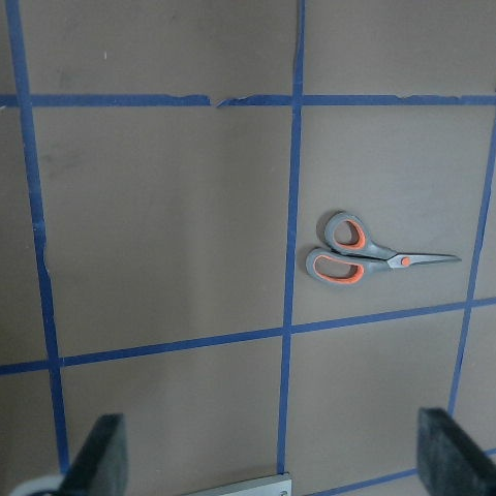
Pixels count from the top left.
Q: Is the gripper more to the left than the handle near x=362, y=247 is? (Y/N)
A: Y.
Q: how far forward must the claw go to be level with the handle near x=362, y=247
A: 351 millimeters.
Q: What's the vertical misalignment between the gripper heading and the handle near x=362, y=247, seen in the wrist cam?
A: 24 millimeters up.
